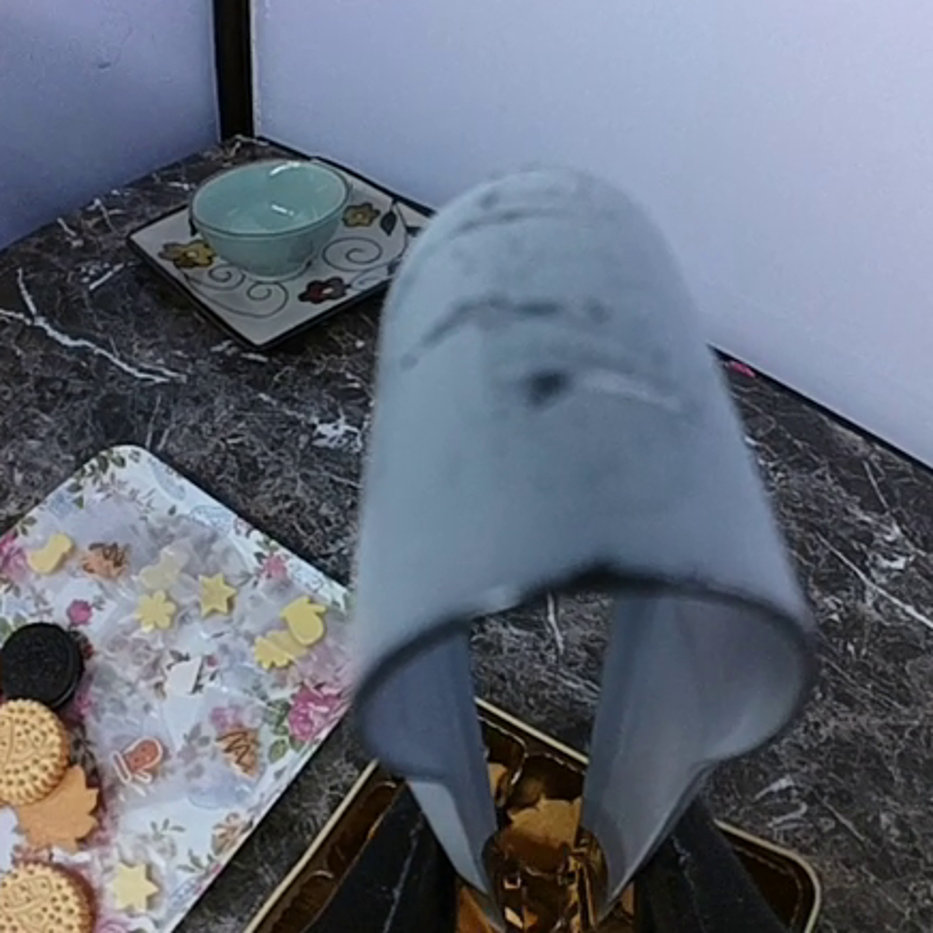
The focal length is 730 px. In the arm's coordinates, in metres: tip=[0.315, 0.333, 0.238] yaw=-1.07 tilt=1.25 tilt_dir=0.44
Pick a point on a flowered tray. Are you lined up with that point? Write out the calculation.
Flowered tray: pixel (236, 726)
Going straight down, the gripper lands at: (545, 801)
Error right in the picture ≈ -0.105 m
Error up in the picture ≈ 0.088 m
Picture right, in the arm's axes = (cos(yaw), sin(yaw)) = (cos(-1.07), sin(-1.07)) = (0.480, -0.877)
Picture up, in the arm's axes = (-sin(yaw), cos(yaw)) = (0.877, 0.480)
Move = error right × picture right + error up × picture up = -0.105 × (0.480, -0.877) + 0.088 × (0.877, 0.480) = (0.027, 0.134) m
Goal = tip + move = (0.315, 0.333) + (0.027, 0.134) = (0.342, 0.467) m
Distance to move = √(0.027² + 0.134²) = 0.137 m
Lined up (within 0.02 m)? 0.137 ≥ 0.02, so no
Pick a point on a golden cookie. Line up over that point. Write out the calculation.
Golden cookie: pixel (37, 904)
Going straight down, the gripper lands at: (545, 801)
Error right in the picture ≈ -0.175 m
Error up in the picture ≈ -0.017 m
Picture right, in the arm's axes = (cos(yaw), sin(yaw)) = (cos(-1.07), sin(-1.07)) = (0.480, -0.877)
Picture up, in the arm's axes = (-sin(yaw), cos(yaw)) = (0.877, 0.480)
Move = error right × picture right + error up × picture up = -0.175 × (0.480, -0.877) + (-0.017) × (0.877, 0.480) = (-0.099, 0.145) m
Goal = tip + move = (0.315, 0.333) + (-0.099, 0.145) = (0.216, 0.478) m
Distance to move = √((-0.099)² + 0.145²) = 0.176 m
Lined up already (within 0.02 m)? 0.176 ≥ 0.02, so no
